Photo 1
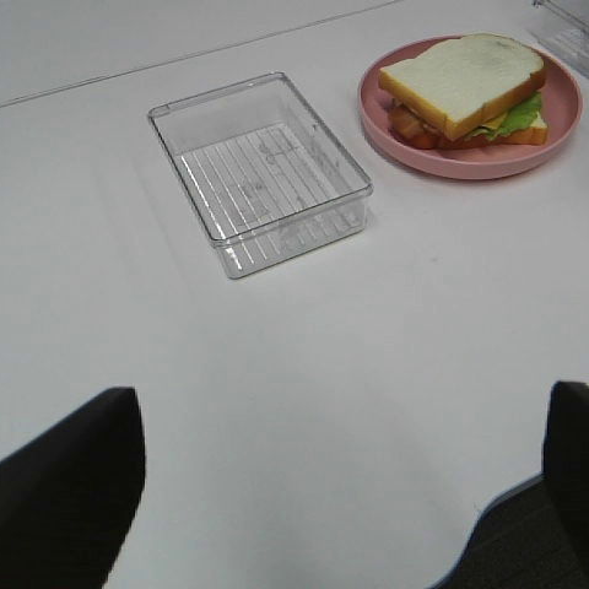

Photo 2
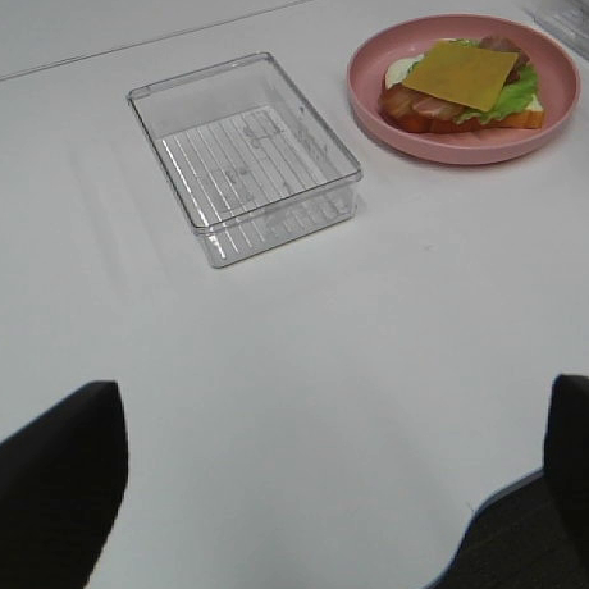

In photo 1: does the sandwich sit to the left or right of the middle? Right
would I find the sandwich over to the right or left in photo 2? Right
